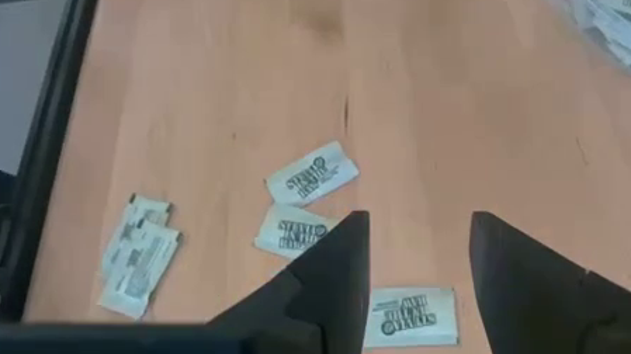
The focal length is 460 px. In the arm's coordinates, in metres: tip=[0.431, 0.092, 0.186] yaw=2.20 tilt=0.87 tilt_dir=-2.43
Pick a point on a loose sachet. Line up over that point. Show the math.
Loose sachet: at (412, 319)
Spot straight below the gripper: (415, 347)
Gap right in the picture ~ -0.001 m
Gap up in the picture ~ 0.017 m
Picture right, in the arm's axes = (cos(yaw), sin(yaw)) = (cos(2.20), sin(2.20)) = (-0.589, 0.808)
Picture up, in the arm's axes = (-sin(yaw), cos(yaw)) = (-0.808, -0.589)
Move = gap right * picture right + gap up * picture up = -0.001 * (-0.589, 0.808) + 0.017 * (-0.808, -0.589) = (-0.013, -0.011) m
Goal = tip + move = (0.431, 0.092) + (-0.013, -0.011) = (0.418, 0.081) m
Length of the move = sqrt((-0.013)**2 + (-0.011)**2) = 0.017 m
Already lined up (within 0.02 m)? 0.017 < 0.02, so yes
